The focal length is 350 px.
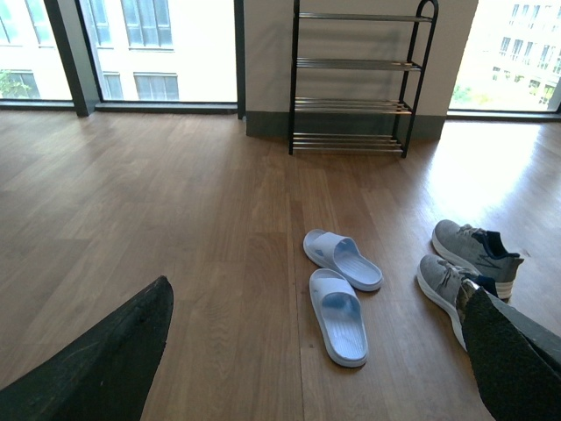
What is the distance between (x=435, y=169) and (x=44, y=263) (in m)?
1.317

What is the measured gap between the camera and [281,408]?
0.575 m

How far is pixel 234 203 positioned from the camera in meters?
1.115

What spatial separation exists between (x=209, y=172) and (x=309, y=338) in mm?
804

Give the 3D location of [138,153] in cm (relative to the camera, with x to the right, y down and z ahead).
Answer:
(-59.2, -26.1, 146.3)

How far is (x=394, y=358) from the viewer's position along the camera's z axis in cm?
66.1

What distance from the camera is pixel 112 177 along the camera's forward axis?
1269 millimetres

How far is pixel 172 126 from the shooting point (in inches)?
69.13

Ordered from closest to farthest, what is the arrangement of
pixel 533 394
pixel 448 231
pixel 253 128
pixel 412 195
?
1. pixel 533 394
2. pixel 448 231
3. pixel 412 195
4. pixel 253 128

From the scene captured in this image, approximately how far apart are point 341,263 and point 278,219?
0.279 m

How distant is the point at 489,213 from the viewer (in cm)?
108.8

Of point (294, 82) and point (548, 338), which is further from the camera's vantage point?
point (294, 82)

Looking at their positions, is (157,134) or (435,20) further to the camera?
(157,134)

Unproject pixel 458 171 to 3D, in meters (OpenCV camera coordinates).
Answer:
(0.684, -0.168, 1.338)

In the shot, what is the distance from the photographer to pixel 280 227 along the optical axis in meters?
1.003

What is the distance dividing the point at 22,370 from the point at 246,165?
947mm

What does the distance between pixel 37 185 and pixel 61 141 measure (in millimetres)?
452

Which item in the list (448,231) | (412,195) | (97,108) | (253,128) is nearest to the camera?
(448,231)

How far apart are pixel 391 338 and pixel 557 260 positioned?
0.565m

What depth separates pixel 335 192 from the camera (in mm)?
1179

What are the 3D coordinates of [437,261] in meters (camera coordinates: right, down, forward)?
(0.358, 0.106, 0.791)

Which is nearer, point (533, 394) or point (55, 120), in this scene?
point (533, 394)

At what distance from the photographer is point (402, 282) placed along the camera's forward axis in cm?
82.5
